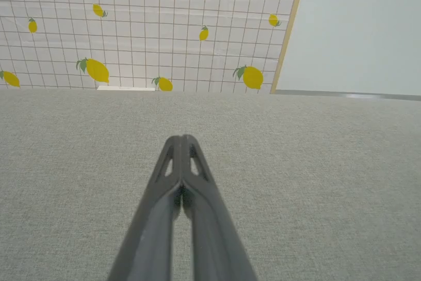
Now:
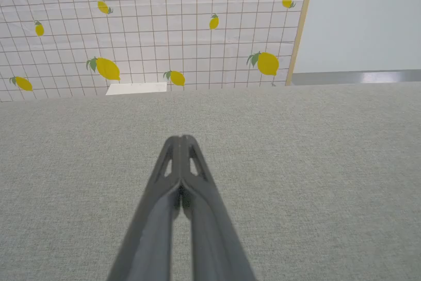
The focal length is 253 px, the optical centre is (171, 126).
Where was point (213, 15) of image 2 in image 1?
[204, 27]
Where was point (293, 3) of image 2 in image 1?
[279, 22]
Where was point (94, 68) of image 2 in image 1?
[83, 69]
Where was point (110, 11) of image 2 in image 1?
[105, 14]
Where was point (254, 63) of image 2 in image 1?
[239, 76]
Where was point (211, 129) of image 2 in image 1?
[191, 123]
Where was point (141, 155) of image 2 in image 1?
[122, 141]
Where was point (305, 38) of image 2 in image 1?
[289, 57]
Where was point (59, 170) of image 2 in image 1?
[40, 150]
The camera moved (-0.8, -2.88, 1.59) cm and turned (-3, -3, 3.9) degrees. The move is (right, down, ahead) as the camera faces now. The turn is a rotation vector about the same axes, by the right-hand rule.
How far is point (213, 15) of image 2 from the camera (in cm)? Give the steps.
In image 1: (204, 27)
Lens distortion: small
Without the rotation = (204, 27) rotated by (3, 3, -3.9) degrees = (211, 8)
Parallax in y = 8 - 15 = -7 px, too small to triangulate
Estimated depth ≈ 83.5 cm
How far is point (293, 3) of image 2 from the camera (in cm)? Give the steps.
In image 1: (279, 22)
Lens distortion: small
Without the rotation = (279, 22) rotated by (3, 3, -3.9) degrees = (290, -5)
Parallax in y = -5 - 3 = -8 px, too small to triangulate
Estimated depth ≈ 81.2 cm
